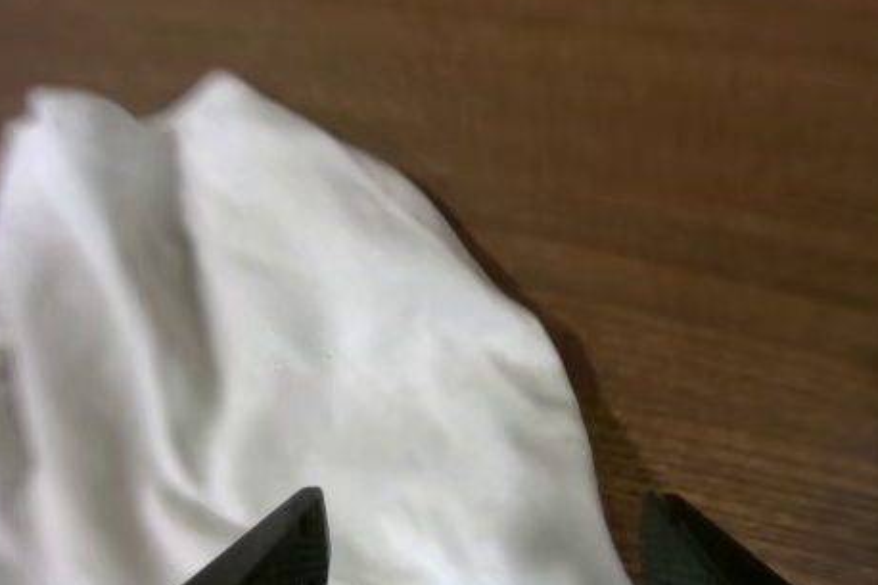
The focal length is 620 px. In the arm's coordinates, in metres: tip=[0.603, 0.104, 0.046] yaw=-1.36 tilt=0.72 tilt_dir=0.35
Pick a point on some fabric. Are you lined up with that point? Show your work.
Fabric: pixel (250, 340)
Where the gripper would land if lowered vertically: (525, 502)
Gap right in the image ≈ -0.075 m
Gap up in the image ≈ 0.041 m
Image right, in the arm's axes = (cos(yaw), sin(yaw)) = (cos(-1.36), sin(-1.36)) = (0.209, -0.978)
Image up, in the arm's axes = (-sin(yaw), cos(yaw)) = (0.978, 0.209)
Move = gap right * image right + gap up * image up = -0.075 * (0.209, -0.978) + 0.041 * (0.978, 0.209) = (0.024, 0.082) m
Goal = tip + move = (0.603, 0.104) + (0.024, 0.082) = (0.627, 0.186) m
Distance to move = sqrt(0.024^2 + 0.082^2) = 0.085 m
Lined up (within 0.02 m)? 0.085 >= 0.02, so no
